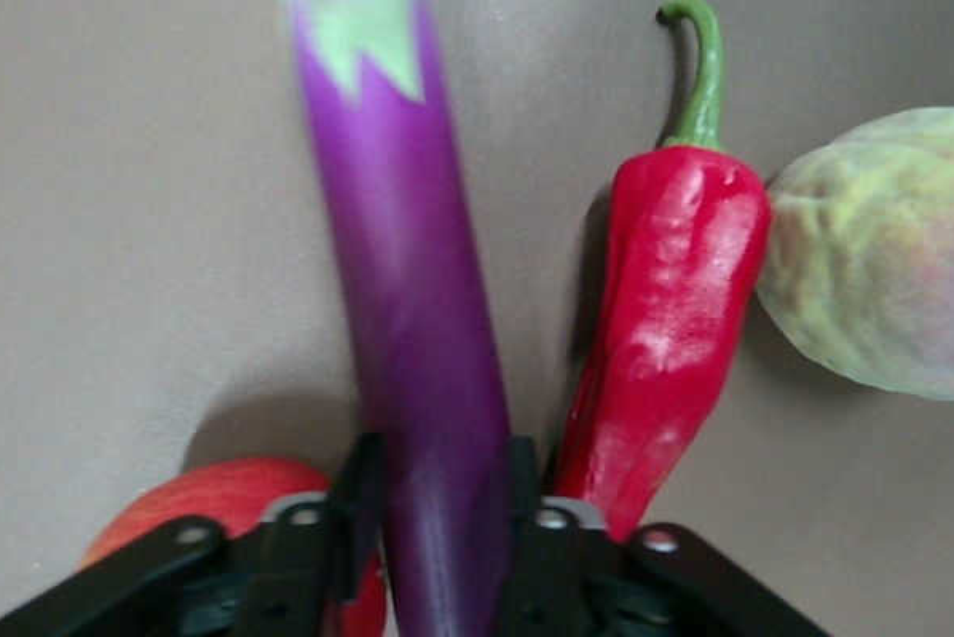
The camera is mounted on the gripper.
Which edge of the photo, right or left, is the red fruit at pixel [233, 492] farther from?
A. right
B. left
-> A
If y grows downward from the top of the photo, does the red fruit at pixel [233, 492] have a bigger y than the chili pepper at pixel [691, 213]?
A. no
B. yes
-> B
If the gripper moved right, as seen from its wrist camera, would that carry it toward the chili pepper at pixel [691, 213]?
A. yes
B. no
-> A
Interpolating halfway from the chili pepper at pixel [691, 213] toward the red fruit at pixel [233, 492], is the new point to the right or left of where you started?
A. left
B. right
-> A
